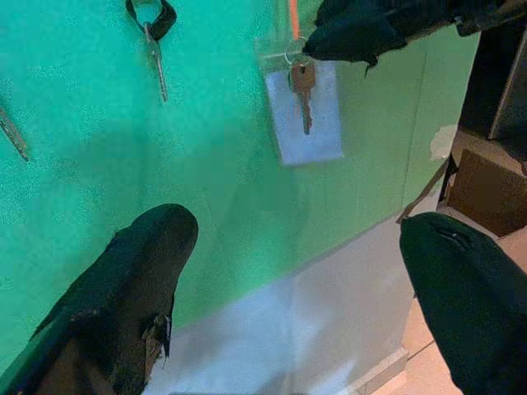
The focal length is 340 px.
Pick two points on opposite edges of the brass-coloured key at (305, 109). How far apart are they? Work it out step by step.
Actual size ≈ 5.8 cm
Opposite edges: (301, 64), (308, 134)
Size in pixels = √((308 − 301)² + (134 − 64)²) = 70 px
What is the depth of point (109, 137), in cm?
20.5
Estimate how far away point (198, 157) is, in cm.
24.4
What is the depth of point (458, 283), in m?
0.073
